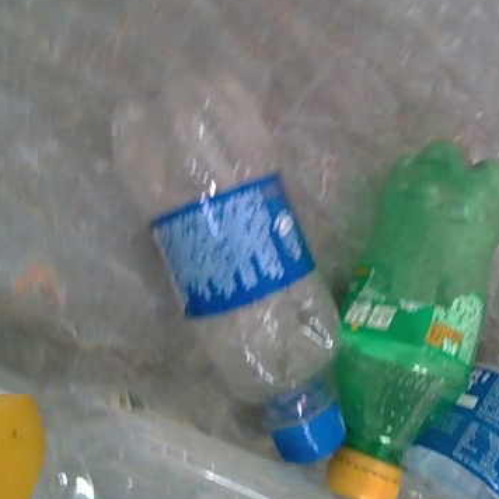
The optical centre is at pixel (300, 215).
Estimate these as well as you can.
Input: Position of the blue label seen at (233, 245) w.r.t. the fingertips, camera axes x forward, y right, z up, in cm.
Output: [10.3, -2.5, 2.4]
